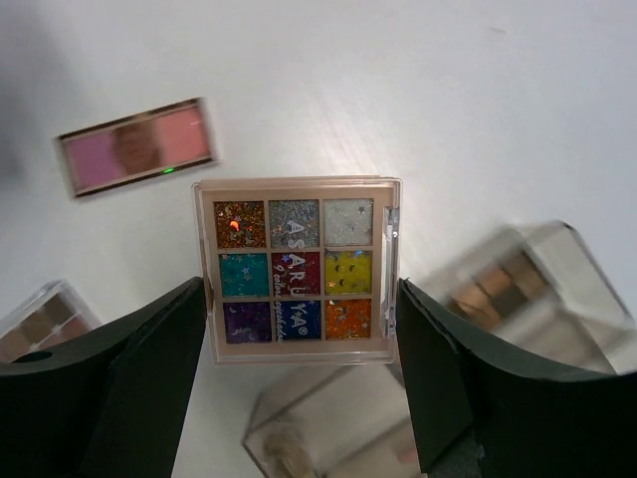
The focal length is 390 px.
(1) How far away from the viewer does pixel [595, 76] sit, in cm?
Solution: ~27.8 cm
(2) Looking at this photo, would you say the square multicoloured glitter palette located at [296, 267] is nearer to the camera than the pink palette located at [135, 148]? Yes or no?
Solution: yes
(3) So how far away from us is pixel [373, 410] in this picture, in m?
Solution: ~0.285 m
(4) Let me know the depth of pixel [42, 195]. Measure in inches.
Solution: ~10.8 in
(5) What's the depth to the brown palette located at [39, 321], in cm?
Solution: ~27.4 cm
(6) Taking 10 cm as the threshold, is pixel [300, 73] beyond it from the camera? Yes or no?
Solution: yes
